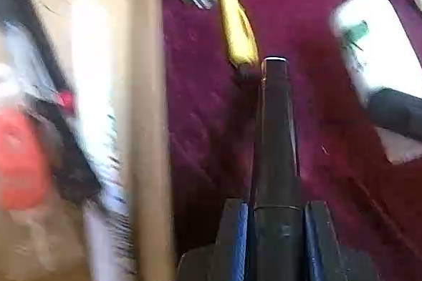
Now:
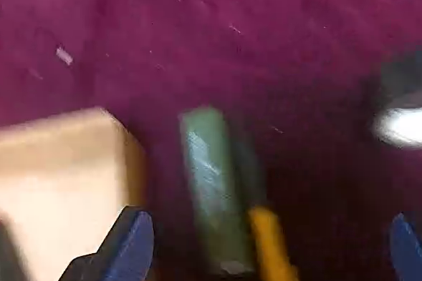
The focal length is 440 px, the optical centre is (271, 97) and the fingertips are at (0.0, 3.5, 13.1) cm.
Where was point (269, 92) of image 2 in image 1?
out of view
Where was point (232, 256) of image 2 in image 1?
out of view
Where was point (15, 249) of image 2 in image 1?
out of view
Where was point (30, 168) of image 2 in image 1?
out of view
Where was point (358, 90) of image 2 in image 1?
out of view
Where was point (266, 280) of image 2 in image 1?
[224, 8]
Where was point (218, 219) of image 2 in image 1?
out of view
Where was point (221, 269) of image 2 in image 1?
out of view
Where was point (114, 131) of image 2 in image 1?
out of view
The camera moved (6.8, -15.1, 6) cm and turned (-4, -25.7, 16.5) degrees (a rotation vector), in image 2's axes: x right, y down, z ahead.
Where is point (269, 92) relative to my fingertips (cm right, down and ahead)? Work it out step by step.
In image 1: out of view, so can't triangulate
Estimated depth: about 22.6 cm
Right of the camera = (x - centre x) * depth / focal length = (269 - 271) * 22.6 / 440 = -0.1 cm
Down from the camera = (y - centre y) * depth / focal length = (92 - 97) * 22.6 / 440 = -0.3 cm
Offset = (right, down, depth) - fingertips = (-0.1, -0.3, 22.6) - (0.0, 3.5, 13.1) = (-0.1, -3.8, 9.5) cm
Would the fingertips close on that exact spot? no
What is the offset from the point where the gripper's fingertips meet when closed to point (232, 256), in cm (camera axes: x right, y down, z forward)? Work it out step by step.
In image 1: out of view, so can't triangulate
Estimated depth: about 17.9 cm
Right of the camera: about -1.7 cm
Down from the camera: about 6.8 cm
Offset = (right, down, depth) - fingertips = (-1.7, 6.8, 17.9) - (0.0, 3.5, 13.1) = (-1.7, 3.3, 4.8) cm
Would the fingertips close on that exact spot? no
